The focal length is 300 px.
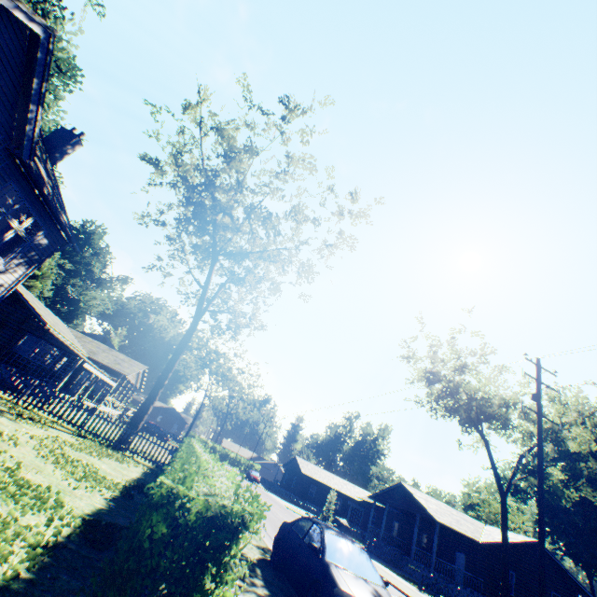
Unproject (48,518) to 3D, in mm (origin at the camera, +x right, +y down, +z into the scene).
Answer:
(-4353, 3832, 5207)

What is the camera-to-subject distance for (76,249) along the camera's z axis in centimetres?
1368

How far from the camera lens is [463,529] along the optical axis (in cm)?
2594

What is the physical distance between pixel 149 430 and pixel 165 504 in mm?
46164

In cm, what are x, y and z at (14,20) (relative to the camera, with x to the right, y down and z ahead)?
(-727, -711, 764)

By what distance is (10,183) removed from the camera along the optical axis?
31.9ft

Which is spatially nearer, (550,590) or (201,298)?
(201,298)

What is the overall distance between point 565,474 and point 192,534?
26.2 meters

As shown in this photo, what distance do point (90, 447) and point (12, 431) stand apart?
3854 millimetres

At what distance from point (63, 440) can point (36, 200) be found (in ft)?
30.3

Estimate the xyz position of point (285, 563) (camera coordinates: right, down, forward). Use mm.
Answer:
(-330, 6960, 7828)

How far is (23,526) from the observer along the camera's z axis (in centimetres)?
455

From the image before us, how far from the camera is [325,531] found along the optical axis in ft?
24.9

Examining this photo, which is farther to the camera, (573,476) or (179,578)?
(573,476)

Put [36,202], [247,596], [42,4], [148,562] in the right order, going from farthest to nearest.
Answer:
1. [42,4]
2. [36,202]
3. [247,596]
4. [148,562]

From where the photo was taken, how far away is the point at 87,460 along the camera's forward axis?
10766 mm

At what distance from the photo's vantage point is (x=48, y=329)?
2150cm

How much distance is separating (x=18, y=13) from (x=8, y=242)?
751cm

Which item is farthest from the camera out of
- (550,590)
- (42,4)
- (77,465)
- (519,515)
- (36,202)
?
(519,515)

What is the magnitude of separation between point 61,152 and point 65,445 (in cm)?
1393

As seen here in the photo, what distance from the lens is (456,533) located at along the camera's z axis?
27.6 metres

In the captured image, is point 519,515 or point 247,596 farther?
point 519,515

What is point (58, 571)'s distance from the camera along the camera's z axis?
4.03m
